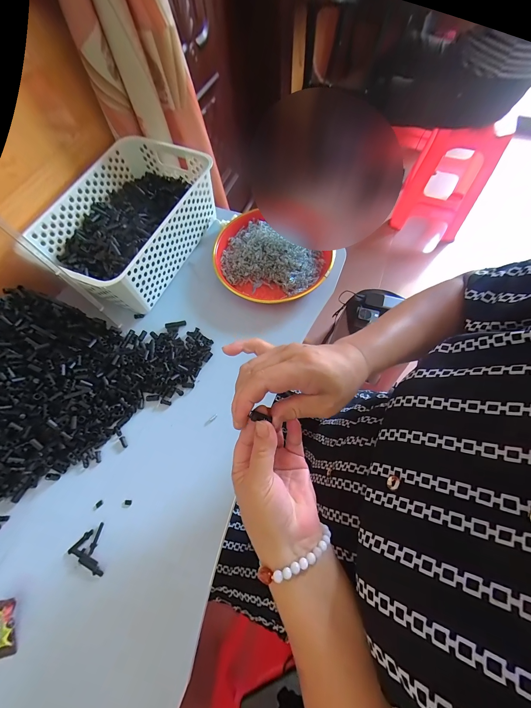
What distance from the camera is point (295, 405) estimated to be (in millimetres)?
238

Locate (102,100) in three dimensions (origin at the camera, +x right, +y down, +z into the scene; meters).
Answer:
(-0.279, -0.433, 0.452)

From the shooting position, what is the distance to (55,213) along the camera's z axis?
1.466 feet

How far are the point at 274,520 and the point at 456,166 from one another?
187.6 cm

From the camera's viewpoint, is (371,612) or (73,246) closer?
(371,612)

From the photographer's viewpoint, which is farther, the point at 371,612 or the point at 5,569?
the point at 5,569

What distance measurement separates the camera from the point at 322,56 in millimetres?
1848

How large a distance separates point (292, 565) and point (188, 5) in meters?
1.447

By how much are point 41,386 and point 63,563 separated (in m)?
0.234

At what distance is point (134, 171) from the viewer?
54.3cm

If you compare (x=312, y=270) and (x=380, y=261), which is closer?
(x=312, y=270)

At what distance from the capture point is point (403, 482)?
21.6 cm

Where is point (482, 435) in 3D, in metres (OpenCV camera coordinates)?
(0.159, 0.060, 0.194)

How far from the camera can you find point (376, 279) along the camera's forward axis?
1.478 m

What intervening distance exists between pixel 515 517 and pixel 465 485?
0.091ft

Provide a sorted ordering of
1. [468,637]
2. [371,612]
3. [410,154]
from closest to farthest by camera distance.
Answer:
1. [468,637]
2. [371,612]
3. [410,154]

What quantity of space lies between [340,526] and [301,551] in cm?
8.1

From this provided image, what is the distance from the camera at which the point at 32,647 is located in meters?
0.294

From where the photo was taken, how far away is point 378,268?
1.449 meters

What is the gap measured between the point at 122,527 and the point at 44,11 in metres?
0.734

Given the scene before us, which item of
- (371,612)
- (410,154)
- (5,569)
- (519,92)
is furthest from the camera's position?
(410,154)

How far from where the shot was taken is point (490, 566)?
155mm

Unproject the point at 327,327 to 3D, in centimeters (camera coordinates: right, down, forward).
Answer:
(31.4, -13.6, 134.3)
